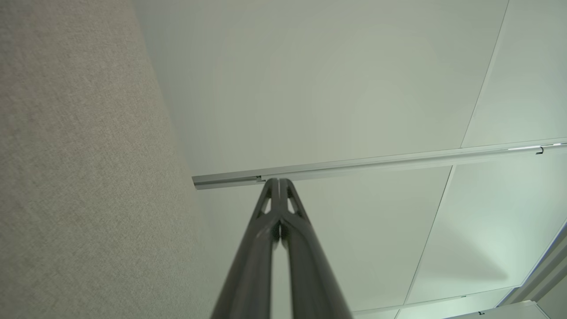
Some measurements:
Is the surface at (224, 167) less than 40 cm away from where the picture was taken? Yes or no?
No

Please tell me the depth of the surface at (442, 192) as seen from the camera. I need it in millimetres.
Depth: 967 mm.

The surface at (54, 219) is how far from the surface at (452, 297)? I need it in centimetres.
Looks like 209.0 cm.

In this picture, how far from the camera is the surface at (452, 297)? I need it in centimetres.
Approximately 147.4 cm.

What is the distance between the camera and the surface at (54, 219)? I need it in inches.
About 6.0 in from the camera.

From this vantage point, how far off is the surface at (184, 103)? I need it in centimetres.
Maybe 67.5 cm.

